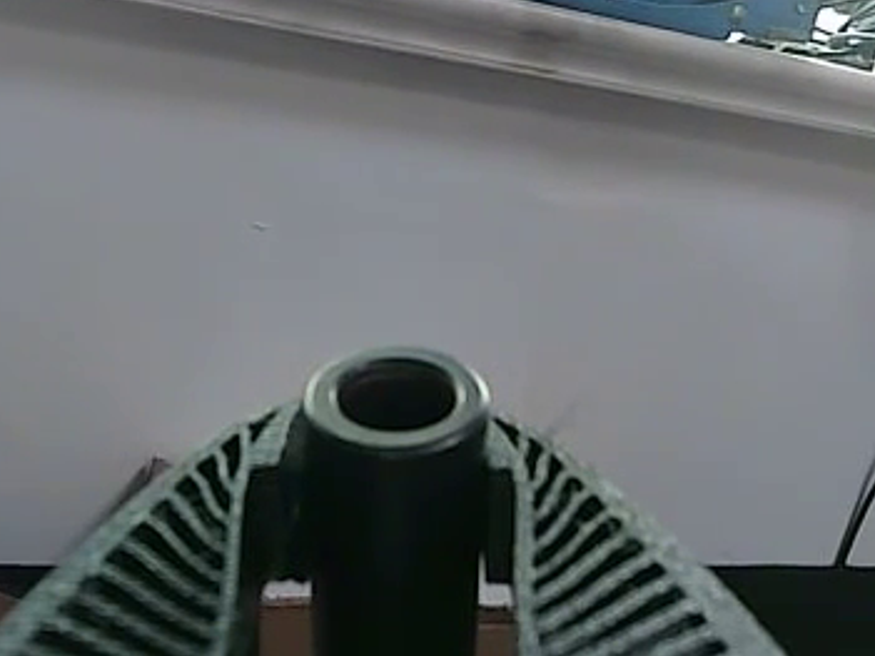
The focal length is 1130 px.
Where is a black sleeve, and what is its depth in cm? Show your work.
Pixel: (392, 522)
Edges: (289, 527), (488, 532)
Size in the image = √((488 − 289)² + (532 − 527)²) = 199 px
Physical size ≈ 2.2 cm
Depth = focal length × physical size / size in the image = 1130 × 2.2 / 199 = 12.5 cm
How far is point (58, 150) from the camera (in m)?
0.453
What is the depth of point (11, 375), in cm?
47.3
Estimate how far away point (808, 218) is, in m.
0.583
